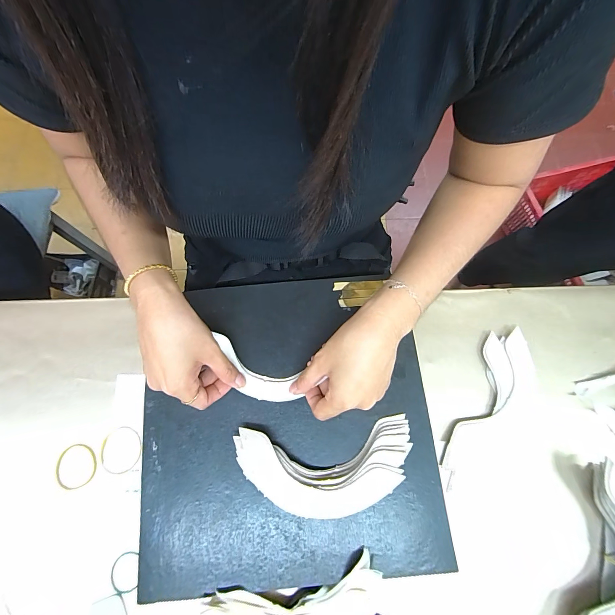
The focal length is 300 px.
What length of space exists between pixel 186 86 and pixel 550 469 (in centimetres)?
49.8

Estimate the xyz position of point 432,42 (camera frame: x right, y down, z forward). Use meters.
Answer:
(0.063, -0.134, 0.153)

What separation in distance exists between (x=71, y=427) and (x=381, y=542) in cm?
35.2

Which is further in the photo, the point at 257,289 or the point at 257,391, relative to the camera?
the point at 257,289

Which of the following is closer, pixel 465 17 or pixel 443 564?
pixel 465 17

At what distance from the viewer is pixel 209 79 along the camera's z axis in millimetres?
169

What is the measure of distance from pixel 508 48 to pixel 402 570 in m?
0.396

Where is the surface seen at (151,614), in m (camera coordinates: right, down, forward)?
(-0.149, 0.292, 0.287)

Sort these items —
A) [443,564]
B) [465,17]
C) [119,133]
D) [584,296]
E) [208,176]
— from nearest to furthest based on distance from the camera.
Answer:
[465,17]
[119,133]
[208,176]
[443,564]
[584,296]

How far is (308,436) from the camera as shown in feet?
1.044

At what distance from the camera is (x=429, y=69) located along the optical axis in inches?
6.48

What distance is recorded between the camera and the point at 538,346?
1.195 ft

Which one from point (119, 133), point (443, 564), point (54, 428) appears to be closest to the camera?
point (119, 133)

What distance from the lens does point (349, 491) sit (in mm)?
285

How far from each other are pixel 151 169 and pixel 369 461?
1.013 ft

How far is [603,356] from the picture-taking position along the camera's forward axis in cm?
36.4

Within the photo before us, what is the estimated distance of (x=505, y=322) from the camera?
377mm

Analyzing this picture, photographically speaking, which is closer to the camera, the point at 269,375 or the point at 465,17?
the point at 465,17

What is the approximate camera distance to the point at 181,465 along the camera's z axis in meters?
0.310

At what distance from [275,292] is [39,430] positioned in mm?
307

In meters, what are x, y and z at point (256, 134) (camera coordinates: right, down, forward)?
(-0.033, -0.111, 0.195)

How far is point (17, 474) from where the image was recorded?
1.079 ft

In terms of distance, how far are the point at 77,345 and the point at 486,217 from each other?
0.484 m
